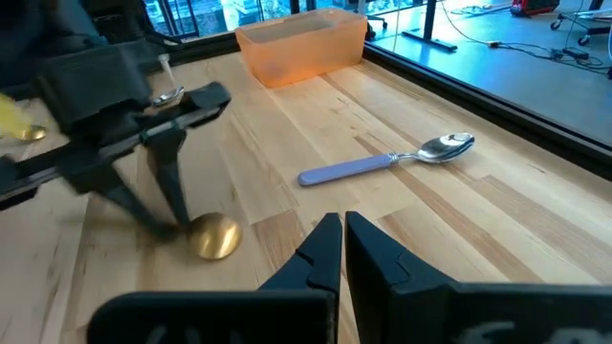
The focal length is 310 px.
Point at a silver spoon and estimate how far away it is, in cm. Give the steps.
Position in the image: (443, 148)
Opposite edges: (302, 185), (474, 141)
Size in pixels = √((474 - 302)² + (185 - 141)²) = 178 px
True size ≈ 16.3 cm
Depth = focal length · true size / size in pixels = 310 · 16.3 / 178 = 28.4 cm
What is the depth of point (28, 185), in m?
0.192
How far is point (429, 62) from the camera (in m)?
2.689
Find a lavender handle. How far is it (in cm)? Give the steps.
Position in the image: (311, 177)
Opposite edges: (299, 180), (390, 158)
Size in pixels = √((390 - 299)² + (180 - 158)²) = 94 px
True size ≈ 8.7 cm
Depth = focal length · true size / size in pixels = 310 · 8.7 / 94 = 28.7 cm
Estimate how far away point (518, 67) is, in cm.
243.3
